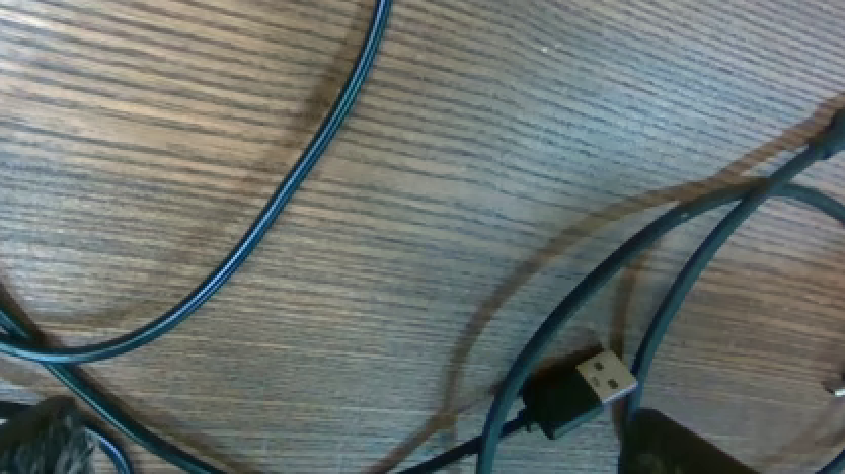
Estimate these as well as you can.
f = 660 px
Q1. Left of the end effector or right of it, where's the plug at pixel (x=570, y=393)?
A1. right

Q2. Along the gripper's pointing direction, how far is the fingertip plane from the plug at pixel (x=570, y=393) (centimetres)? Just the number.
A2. 6.2

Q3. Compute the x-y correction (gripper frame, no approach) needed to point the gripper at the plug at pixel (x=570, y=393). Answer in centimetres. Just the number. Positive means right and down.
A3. (5.5, 4.8)

